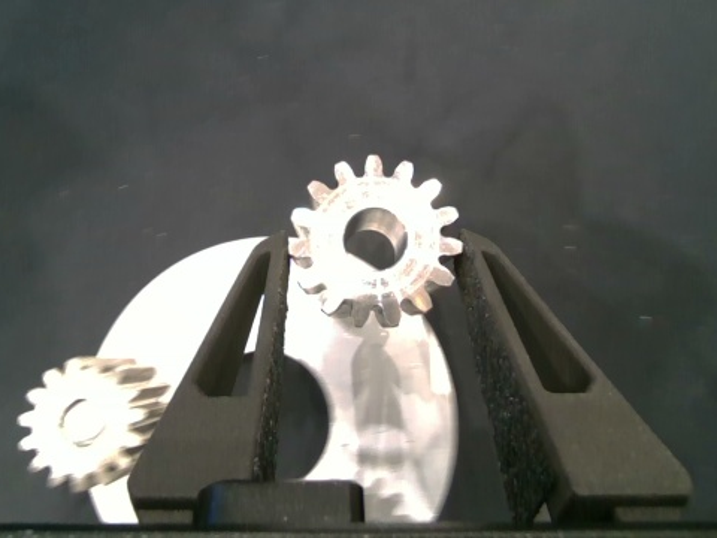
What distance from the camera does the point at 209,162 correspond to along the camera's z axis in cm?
20.0

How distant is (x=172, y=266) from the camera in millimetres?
185

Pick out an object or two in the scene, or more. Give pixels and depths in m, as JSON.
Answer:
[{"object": "disc", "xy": [188, 323], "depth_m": 0.181}, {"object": "blurred gear", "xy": [87, 423], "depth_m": 0.151}]

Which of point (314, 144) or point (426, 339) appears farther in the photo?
point (314, 144)

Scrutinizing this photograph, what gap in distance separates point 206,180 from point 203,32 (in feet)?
0.230

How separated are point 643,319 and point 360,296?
5.14 inches

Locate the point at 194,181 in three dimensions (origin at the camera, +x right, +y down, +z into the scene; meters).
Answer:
(-0.069, -0.037, 0.199)

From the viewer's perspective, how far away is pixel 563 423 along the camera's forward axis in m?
0.073

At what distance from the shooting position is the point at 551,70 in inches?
8.08

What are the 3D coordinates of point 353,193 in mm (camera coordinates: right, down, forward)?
(-1, -18, 113)

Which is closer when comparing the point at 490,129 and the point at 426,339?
the point at 426,339

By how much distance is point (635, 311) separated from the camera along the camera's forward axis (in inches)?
7.34

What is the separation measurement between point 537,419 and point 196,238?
0.509 ft

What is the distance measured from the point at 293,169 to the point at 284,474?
118 mm

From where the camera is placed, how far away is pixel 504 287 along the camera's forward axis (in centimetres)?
10.4

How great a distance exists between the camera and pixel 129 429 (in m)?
0.156

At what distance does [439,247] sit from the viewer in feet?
0.373

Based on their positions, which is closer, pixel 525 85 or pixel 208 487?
pixel 208 487
